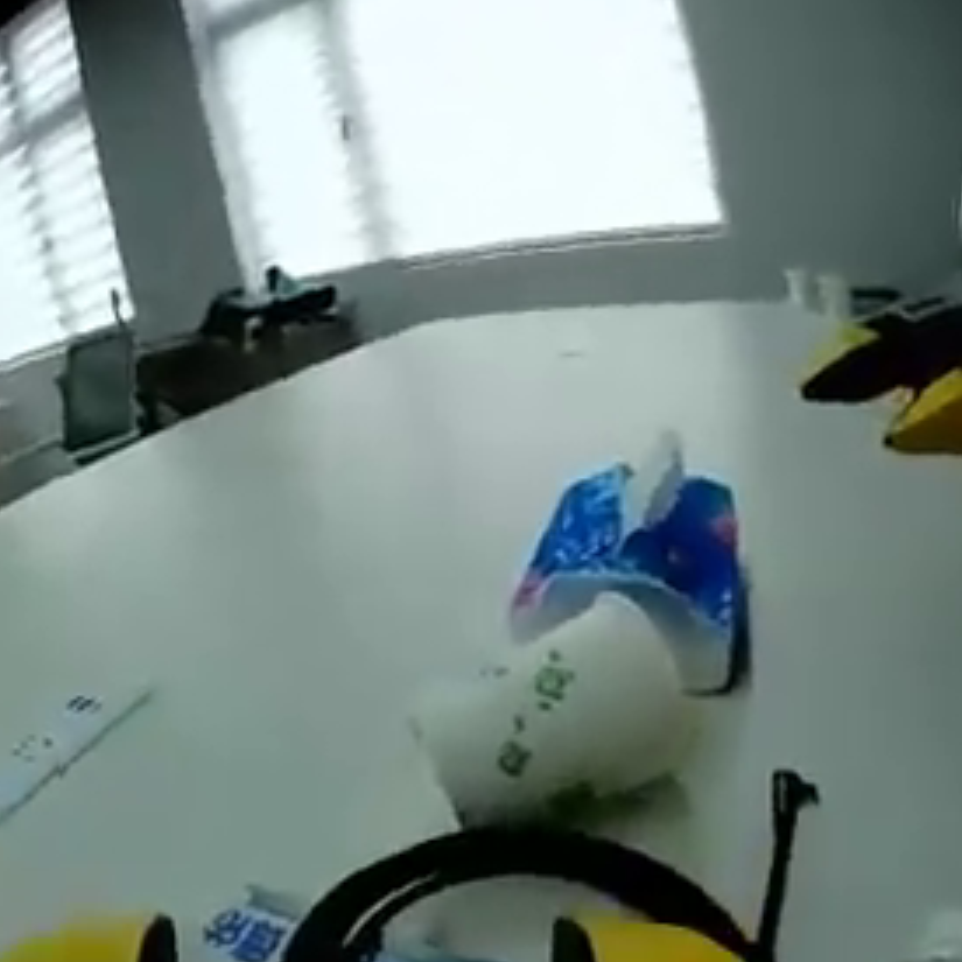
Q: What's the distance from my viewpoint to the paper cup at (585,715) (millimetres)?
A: The paper cup at (585,715) sits about 228 mm away.
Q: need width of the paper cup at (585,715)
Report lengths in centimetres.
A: 5.4 cm
